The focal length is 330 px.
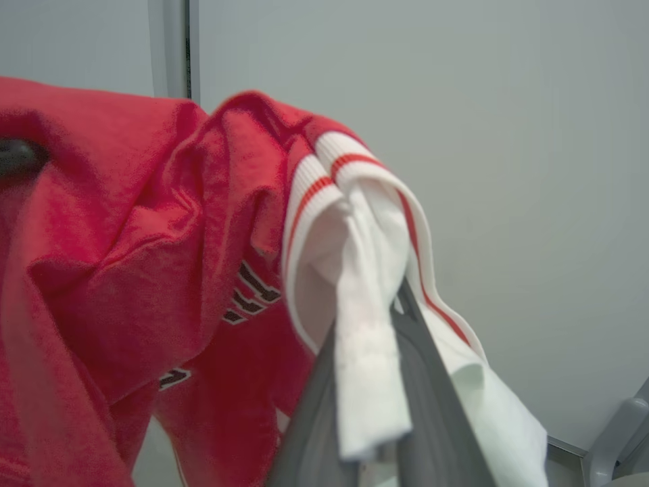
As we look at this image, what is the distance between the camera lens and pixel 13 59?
1.334ft

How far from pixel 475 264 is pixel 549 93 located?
265 millimetres

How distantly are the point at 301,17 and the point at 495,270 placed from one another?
495 millimetres

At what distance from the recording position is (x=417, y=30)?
16.93 inches

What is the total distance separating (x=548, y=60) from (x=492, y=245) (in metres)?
0.261

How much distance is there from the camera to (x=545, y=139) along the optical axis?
0.406m

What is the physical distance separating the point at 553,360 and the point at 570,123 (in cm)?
37.6

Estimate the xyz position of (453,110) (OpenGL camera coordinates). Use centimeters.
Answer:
(18.4, 19.0, -44.9)

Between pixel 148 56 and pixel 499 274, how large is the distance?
65.3 centimetres

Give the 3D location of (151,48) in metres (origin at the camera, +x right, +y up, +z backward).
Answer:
(-0.268, 0.304, -0.536)

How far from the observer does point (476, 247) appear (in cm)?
50.2

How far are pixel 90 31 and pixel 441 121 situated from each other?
1.617 feet

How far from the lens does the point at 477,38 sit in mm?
400

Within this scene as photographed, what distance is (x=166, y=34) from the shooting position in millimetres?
550

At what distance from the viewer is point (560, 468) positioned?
0.552 m

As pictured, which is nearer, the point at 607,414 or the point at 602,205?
the point at 602,205

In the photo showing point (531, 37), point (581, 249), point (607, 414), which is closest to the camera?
point (531, 37)

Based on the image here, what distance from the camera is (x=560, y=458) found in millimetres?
569

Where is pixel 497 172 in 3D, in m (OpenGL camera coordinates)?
(0.253, 0.103, -0.451)

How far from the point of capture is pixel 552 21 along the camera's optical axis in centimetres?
35.5

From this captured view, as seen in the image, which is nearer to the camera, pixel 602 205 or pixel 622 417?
pixel 602 205

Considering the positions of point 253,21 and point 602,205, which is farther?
point 253,21

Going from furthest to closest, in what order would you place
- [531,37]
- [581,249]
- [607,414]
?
[607,414] → [581,249] → [531,37]
